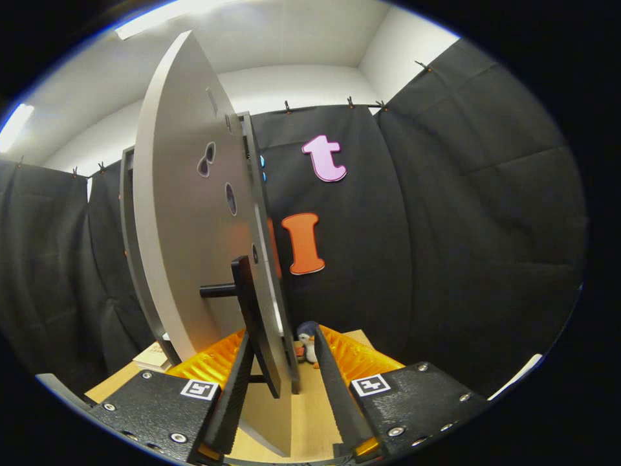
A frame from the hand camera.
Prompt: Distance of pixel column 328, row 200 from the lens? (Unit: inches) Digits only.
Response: 32.5

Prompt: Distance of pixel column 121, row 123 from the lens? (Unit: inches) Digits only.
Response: 34.7

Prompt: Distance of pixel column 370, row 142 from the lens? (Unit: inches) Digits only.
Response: 33.7

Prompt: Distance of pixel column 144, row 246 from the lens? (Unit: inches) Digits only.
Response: 3.4

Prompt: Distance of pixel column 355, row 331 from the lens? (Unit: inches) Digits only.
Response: 31.3

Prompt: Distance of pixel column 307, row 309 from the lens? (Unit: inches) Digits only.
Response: 32.0

